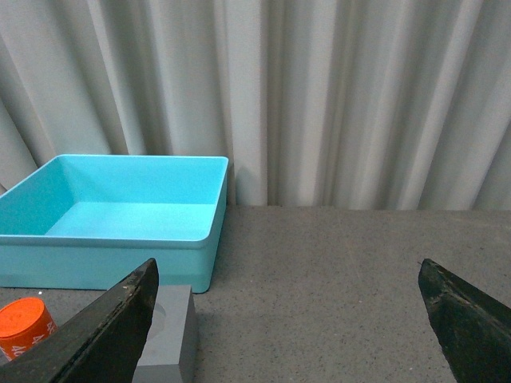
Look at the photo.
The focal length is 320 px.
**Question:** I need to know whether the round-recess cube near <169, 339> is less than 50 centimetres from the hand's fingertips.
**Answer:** yes

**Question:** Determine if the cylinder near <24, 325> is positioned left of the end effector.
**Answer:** yes

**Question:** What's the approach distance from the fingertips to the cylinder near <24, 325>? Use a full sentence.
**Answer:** The gripper's remaining advance to be level with the cylinder near <24, 325> is 11.6 centimetres.

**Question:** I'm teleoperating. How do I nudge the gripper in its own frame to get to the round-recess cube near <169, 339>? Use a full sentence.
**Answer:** It's 8.7 centimetres left, 18.7 centimetres down and 10.7 centimetres forward in the gripper's frame.

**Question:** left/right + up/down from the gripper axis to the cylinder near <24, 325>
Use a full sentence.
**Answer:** It's 22.4 centimetres left and 18.2 centimetres down in the gripper's frame.

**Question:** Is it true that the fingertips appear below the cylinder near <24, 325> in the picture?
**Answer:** No.

